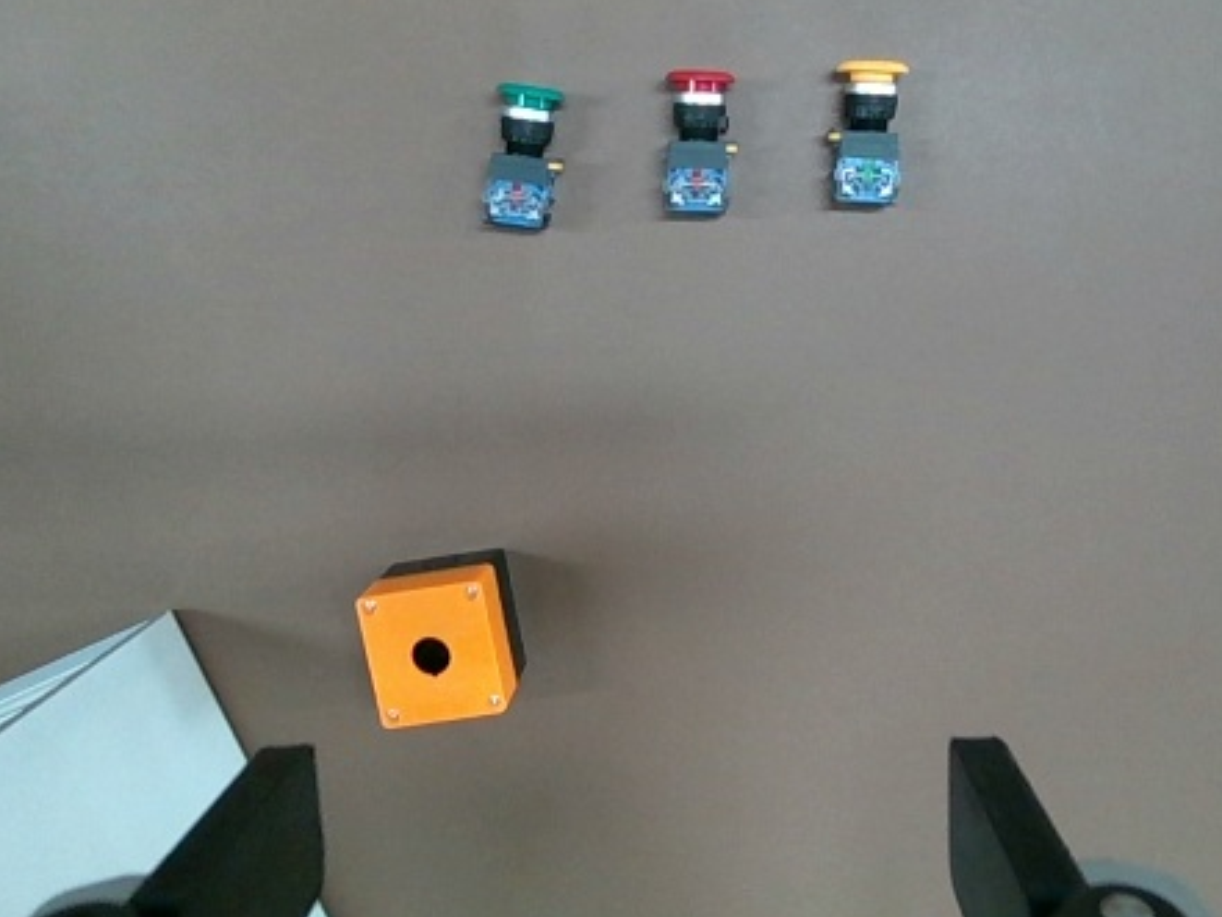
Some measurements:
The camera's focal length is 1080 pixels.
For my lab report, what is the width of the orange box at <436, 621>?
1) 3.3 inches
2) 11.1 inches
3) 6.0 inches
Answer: 1)
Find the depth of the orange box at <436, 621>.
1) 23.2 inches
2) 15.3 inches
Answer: 1)
